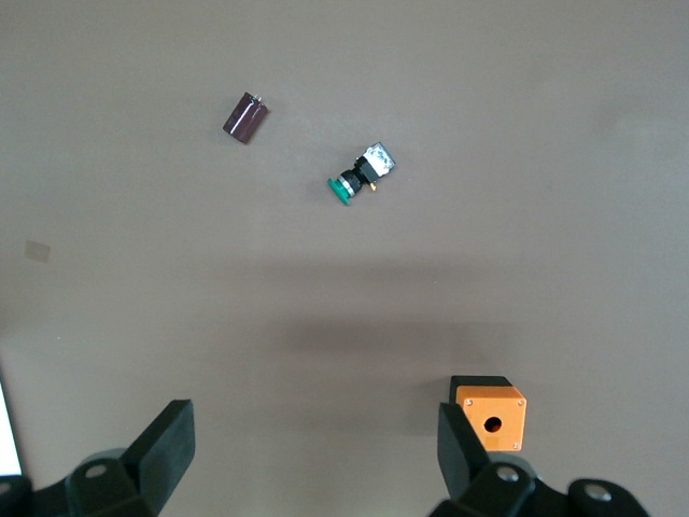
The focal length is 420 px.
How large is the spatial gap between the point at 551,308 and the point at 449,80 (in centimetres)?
32.1

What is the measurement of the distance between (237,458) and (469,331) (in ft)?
1.205

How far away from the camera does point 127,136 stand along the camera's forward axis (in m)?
0.505

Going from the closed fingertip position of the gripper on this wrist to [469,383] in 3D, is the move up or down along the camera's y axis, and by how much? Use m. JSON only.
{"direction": "down", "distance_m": 0.104}

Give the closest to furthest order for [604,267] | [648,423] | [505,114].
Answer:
[505,114]
[604,267]
[648,423]

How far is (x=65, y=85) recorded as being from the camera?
0.494m

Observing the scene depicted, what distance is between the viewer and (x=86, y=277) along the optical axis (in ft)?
1.753

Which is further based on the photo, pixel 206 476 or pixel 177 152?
pixel 206 476

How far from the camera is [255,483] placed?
1.927 ft

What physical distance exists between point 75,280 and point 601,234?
682mm

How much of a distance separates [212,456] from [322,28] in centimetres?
57.7

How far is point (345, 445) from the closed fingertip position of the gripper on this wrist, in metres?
0.461

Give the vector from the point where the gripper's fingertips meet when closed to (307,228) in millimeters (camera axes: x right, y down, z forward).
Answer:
(-40, -99, 364)

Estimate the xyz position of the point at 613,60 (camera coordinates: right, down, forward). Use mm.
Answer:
(320, -240, 497)

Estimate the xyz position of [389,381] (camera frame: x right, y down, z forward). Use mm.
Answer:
(57, 165, 564)

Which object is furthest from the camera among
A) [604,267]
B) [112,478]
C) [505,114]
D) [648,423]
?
[648,423]

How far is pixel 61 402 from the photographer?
56.3 cm

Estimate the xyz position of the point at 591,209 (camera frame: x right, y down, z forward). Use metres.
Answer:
(0.312, -0.065, 0.528)

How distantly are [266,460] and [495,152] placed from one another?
51.5 centimetres

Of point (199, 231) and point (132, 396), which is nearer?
point (199, 231)

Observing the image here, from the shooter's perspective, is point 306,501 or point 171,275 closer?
point 171,275

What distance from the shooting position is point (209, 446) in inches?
22.71

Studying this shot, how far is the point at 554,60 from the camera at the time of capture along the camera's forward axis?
0.497 m

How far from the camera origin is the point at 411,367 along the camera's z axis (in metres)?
0.561

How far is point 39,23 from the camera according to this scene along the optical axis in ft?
1.584

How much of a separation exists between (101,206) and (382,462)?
507 mm

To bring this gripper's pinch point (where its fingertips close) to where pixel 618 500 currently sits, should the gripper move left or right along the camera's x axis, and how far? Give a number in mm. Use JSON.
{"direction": "right", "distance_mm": 72}
